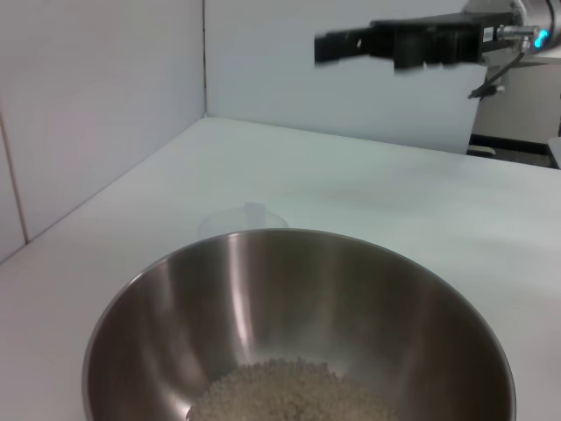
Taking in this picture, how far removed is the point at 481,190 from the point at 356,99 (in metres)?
0.219

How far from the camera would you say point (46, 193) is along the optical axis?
523 millimetres

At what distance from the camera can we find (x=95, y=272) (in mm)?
481

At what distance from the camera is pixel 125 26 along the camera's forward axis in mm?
597

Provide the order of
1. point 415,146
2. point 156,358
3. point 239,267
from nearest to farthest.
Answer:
point 156,358 < point 239,267 < point 415,146

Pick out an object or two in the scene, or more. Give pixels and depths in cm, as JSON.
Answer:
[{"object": "rice", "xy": [289, 396], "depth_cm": 36.1}]

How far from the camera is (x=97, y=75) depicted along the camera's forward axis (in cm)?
56.5

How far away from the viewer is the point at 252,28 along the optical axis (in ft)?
2.496

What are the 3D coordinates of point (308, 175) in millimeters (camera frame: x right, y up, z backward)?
(42, 47, -673)

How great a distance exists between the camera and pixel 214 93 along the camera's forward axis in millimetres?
826

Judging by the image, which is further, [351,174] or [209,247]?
[351,174]

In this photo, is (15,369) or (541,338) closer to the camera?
(15,369)

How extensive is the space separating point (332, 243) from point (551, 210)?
0.373 meters

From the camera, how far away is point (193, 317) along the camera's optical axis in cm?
35.9

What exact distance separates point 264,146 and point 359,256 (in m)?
0.410

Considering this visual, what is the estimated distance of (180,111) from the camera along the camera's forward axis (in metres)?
0.760

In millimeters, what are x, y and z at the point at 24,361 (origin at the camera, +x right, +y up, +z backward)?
(-179, -107, -386)

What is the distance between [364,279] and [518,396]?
0.139 m
